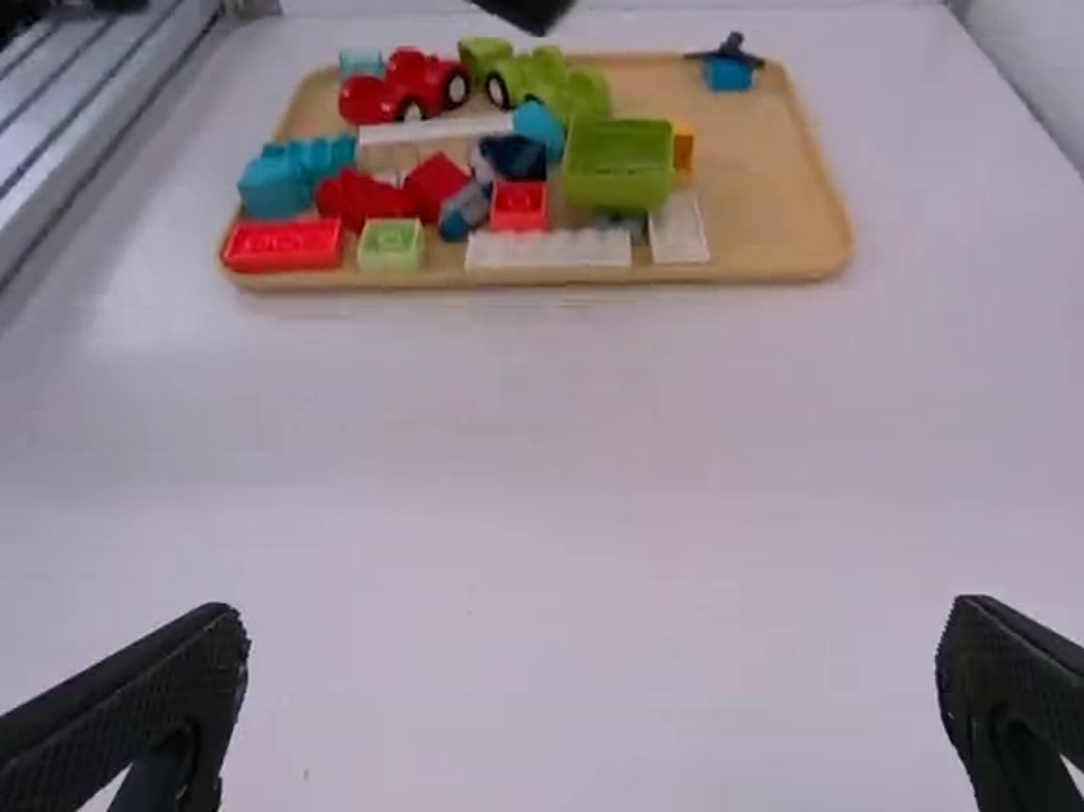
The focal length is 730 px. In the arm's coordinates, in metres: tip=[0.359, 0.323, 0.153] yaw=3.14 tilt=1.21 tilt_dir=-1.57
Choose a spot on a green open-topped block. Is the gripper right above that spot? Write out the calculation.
Green open-topped block: pixel (621, 157)
Going straight down, the gripper lands: below the image
Offset right in the image: about 0.016 m
Offset up in the image: about 0.375 m
Image right, in the arm's axes = (cos(yaw), sin(yaw)) = (cos(3.14), sin(3.14)) = (-1.000, 0.002)
Image up, in the arm's axes = (-sin(yaw), cos(yaw)) = (-0.002, -1.000)
Move = offset right * image right + offset up * image up = 0.016 * (-1.000, 0.002) + 0.375 * (-0.002, -1.000) = (-0.017, -0.375) m
Target = tip + move = (0.359, 0.323) + (-0.017, -0.375) = (0.342, -0.052) m
Distance to move = sqrt((-0.017)^2 + (-0.375)^2) = 0.375 m
Lined up (within 0.02 m)? 0.375 >= 0.02, so no
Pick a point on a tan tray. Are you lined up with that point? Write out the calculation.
Tan tray: pixel (770, 189)
Going straight down, the gripper lands: below the image
Offset right in the image: about 0.115 m
Offset up in the image: about 0.380 m
Image right, in the arm's axes = (cos(yaw), sin(yaw)) = (cos(3.14), sin(3.14)) = (-1.000, 0.002)
Image up, in the arm's axes = (-sin(yaw), cos(yaw)) = (-0.002, -1.000)
Move = offset right * image right + offset up * image up = 0.115 * (-1.000, 0.002) + 0.380 * (-0.002, -1.000) = (-0.116, -0.380) m
Target = tip + move = (0.359, 0.323) + (-0.116, -0.380) = (0.243, -0.057) m
Distance to move = sqrt((-0.116)^2 + (-0.380)^2) = 0.397 m
Lined up (within 0.02 m)? 0.397 >= 0.02, so no
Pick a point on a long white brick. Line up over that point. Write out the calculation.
Long white brick: pixel (550, 248)
Going straight down, the gripper lands: below the image
Offset right in the image: about -0.026 m
Offset up in the image: about 0.305 m
Image right, in the arm's axes = (cos(yaw), sin(yaw)) = (cos(3.14), sin(3.14)) = (-1.000, 0.002)
Image up, in the arm's axes = (-sin(yaw), cos(yaw)) = (-0.002, -1.000)
Move = offset right * image right + offset up * image up = -0.026 * (-1.000, 0.002) + 0.305 * (-0.002, -1.000) = (0.025, -0.305) m
Target = tip + move = (0.359, 0.323) + (0.025, -0.305) = (0.384, 0.018) m
Distance to move = sqrt(0.025^2 + (-0.305)^2) = 0.306 m
Lined up already (within 0.02 m)? 0.306 >= 0.02, so no
